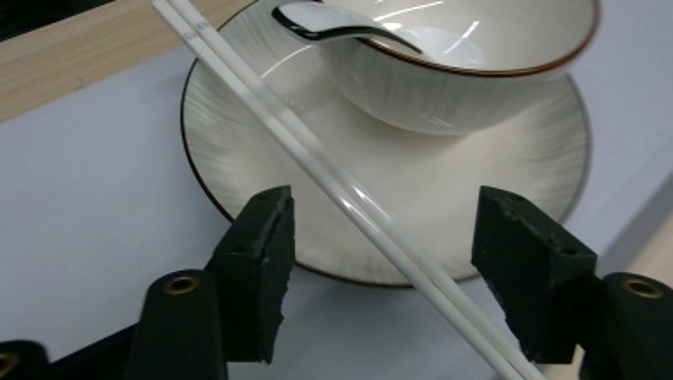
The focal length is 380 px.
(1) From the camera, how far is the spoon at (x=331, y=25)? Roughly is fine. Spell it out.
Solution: Ten centimetres.
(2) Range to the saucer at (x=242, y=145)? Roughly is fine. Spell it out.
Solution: Eighteen centimetres.
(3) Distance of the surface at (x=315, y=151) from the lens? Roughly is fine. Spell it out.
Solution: Eighteen centimetres.
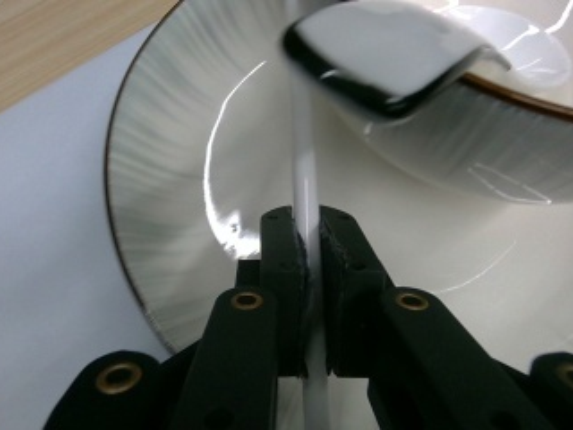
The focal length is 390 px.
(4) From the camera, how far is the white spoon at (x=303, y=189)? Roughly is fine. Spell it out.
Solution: Ten centimetres.
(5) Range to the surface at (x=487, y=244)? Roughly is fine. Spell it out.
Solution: Thirteen centimetres.
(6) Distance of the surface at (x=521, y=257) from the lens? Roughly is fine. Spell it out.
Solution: Twelve centimetres.
